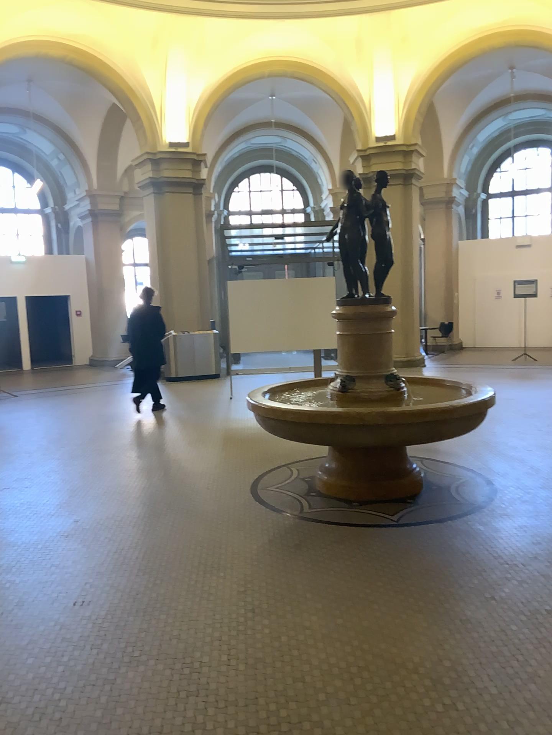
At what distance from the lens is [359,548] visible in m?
3.74

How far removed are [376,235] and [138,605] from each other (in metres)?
3.14

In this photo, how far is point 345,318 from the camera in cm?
485

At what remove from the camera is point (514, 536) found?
12.4 ft

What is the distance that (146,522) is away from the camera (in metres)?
4.27

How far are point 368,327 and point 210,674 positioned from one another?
114 inches

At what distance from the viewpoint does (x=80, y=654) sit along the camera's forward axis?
8.92 ft

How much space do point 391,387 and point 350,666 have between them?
2531 millimetres

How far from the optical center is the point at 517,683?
2.41 meters

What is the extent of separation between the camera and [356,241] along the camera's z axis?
489cm

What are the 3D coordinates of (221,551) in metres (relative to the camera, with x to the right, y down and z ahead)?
(-0.33, 1.19, 3.77)

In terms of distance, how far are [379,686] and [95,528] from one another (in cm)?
243

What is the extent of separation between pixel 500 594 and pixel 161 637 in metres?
1.70

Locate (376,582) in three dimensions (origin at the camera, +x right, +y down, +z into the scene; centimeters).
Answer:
(55, 121, 329)

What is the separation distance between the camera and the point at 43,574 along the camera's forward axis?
3531mm

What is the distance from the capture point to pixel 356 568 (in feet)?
11.4

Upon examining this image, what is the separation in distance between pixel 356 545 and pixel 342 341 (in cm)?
174

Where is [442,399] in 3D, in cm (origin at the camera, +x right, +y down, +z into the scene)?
(120, 28, 436)
